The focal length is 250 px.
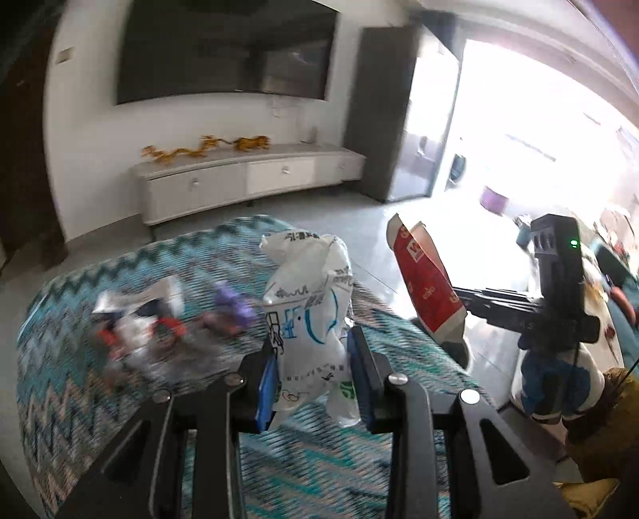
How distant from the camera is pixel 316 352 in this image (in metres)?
0.10

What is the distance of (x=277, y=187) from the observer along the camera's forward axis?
1.62 meters

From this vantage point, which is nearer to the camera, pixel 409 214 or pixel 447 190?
pixel 409 214

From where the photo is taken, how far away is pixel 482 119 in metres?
2.62

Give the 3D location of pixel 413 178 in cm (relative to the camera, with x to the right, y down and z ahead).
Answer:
(98.4, -91.4, 222.0)

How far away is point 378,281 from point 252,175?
998mm

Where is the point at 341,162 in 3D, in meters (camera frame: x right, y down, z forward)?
(0.206, -0.882, 1.899)

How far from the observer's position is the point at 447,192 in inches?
121.04

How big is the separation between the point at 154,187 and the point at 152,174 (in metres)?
0.07

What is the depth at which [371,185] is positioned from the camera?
2.13 m

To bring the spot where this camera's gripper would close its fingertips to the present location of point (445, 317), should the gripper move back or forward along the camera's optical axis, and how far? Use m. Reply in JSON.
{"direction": "forward", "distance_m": 0.053}

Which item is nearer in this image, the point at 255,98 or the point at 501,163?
the point at 255,98

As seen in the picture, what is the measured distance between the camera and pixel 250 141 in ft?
4.69

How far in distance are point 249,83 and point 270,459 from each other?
181.9cm

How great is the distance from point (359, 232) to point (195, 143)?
1.23m

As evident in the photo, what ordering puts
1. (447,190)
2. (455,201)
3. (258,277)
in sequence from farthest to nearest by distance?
(447,190)
(455,201)
(258,277)

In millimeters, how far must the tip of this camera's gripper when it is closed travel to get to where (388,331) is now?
237

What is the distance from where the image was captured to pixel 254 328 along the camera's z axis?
12.23 inches

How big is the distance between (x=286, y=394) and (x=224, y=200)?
4.878ft

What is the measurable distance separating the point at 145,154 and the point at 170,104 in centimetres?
34.3

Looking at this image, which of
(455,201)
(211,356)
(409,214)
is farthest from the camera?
(455,201)

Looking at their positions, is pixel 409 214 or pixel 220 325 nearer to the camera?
pixel 220 325

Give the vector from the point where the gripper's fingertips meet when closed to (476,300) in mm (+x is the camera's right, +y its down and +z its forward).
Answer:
(142, -7, 52)

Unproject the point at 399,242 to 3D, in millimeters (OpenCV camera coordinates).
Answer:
(76, -24, 215)

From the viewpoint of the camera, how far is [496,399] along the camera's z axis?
0.68 metres

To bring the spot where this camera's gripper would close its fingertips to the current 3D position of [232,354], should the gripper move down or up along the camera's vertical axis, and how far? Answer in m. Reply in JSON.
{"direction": "down", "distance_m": 0.070}

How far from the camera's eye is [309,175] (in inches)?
69.16
